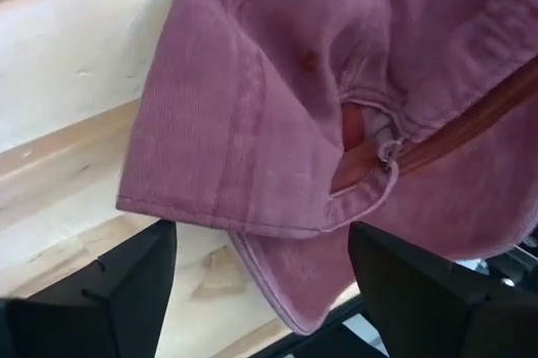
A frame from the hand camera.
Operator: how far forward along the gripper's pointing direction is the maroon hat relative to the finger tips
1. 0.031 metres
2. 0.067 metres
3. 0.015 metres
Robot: 2
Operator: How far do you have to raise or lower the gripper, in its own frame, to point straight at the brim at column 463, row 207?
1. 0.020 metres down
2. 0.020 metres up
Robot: 1
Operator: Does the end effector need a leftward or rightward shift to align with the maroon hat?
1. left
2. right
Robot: 2
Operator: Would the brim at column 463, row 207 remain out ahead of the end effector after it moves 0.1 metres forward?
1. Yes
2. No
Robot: 2
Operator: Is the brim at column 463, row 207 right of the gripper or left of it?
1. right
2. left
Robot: 1
